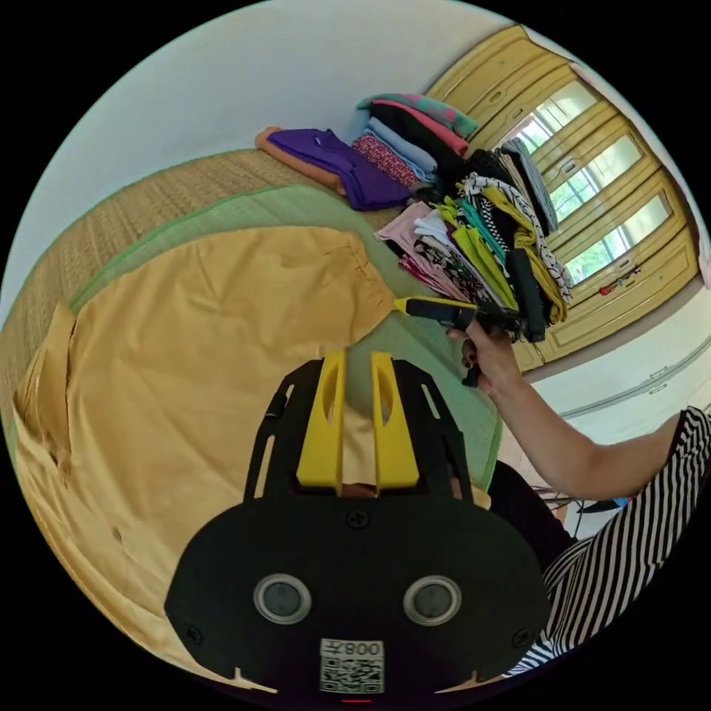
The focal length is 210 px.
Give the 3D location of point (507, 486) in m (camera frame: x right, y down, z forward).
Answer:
(0.374, 0.320, 0.387)

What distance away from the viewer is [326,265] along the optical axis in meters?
0.393

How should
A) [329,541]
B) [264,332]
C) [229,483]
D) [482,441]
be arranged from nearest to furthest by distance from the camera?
1. [329,541]
2. [229,483]
3. [264,332]
4. [482,441]

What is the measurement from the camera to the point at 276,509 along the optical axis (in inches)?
1.85

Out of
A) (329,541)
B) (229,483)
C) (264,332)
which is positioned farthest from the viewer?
(264,332)

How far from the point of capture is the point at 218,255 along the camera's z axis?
291 millimetres

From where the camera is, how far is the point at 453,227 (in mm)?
453

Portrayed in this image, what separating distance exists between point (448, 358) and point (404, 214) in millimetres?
495

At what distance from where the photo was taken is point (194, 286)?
24.6 cm

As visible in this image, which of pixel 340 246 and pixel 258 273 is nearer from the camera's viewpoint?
pixel 258 273

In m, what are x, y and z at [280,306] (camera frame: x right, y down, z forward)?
(-0.132, -0.088, 0.319)

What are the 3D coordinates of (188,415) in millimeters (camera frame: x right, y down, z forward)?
(-214, 67, 200)

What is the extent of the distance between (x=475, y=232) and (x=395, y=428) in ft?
1.747

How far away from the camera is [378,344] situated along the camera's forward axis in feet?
1.262

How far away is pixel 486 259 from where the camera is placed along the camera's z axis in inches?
16.93

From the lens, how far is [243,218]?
342 mm

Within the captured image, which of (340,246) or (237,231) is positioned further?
(340,246)

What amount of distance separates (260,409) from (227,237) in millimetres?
334

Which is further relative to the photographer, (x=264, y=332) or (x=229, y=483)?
(x=264, y=332)

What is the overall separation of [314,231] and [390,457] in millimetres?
494

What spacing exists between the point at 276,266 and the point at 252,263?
4.6 cm

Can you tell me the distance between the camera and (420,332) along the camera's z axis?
45.3 cm

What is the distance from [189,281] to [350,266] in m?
0.312
